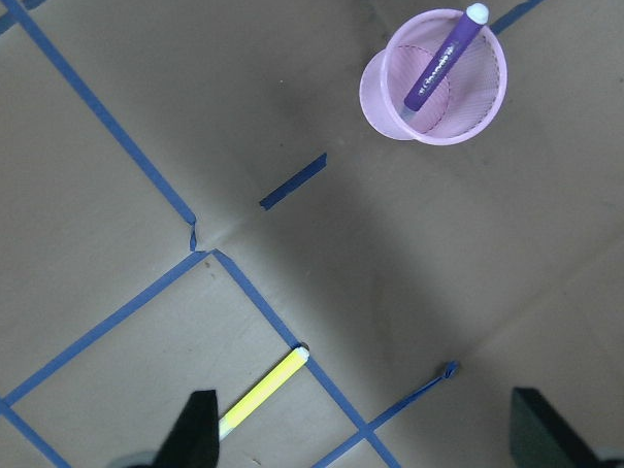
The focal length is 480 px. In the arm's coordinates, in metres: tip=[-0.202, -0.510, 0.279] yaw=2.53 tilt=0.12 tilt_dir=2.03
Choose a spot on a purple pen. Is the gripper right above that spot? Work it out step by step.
Purple pen: pixel (472, 20)
Where the gripper would land: (309, 236)
Offset right in the image ≈ 0.101 m
Offset up in the image ≈ 0.161 m
Image right, in the arm's axes = (cos(yaw), sin(yaw)) = (cos(2.53), sin(2.53)) = (-0.819, 0.574)
Image up, in the arm's axes = (-sin(yaw), cos(yaw)) = (-0.574, -0.819)
Move = offset right × image right + offset up × image up = 0.101 × (-0.819, 0.574) + 0.161 × (-0.574, -0.819) = (-0.175, -0.074) m
Goal = tip + move = (-0.202, -0.510) + (-0.175, -0.074) = (-0.377, -0.584) m
Length of the move = √((-0.175)² + (-0.074)²) = 0.190 m
Lined up (within 0.02 m)? 0.190 ≥ 0.02, so no
